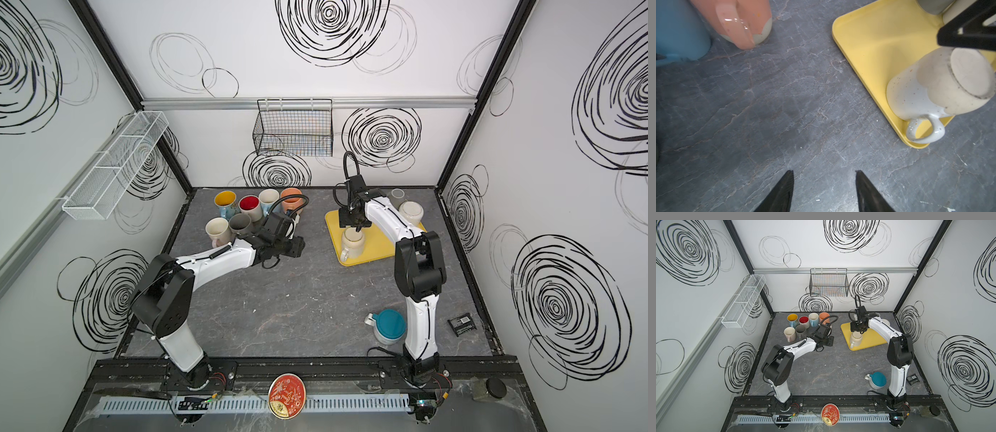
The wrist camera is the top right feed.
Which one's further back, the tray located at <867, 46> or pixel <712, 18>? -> It's the tray located at <867, 46>.
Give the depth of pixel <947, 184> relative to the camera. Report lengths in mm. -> The camera is 208 millimeters from pixel <947, 184>.
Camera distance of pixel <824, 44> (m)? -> Its depth is about 0.227 meters.
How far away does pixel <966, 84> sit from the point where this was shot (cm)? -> Maybe 13.1 centimeters.
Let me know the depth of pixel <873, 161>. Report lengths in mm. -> About 194 millimeters from the camera.
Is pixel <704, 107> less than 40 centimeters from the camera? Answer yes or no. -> Yes.
